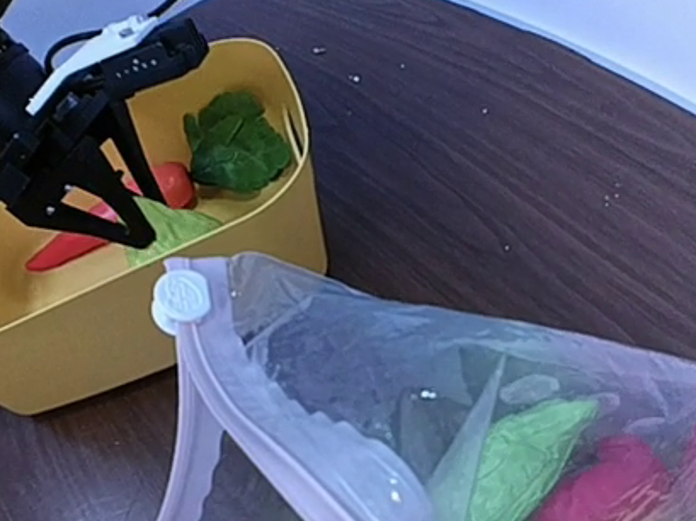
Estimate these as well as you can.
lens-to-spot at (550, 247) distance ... 387 millimeters
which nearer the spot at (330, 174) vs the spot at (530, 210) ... The spot at (530, 210)
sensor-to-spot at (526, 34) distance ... 554 millimeters
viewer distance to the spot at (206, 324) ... 138 millimeters
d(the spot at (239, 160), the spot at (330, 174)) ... 78 millimeters
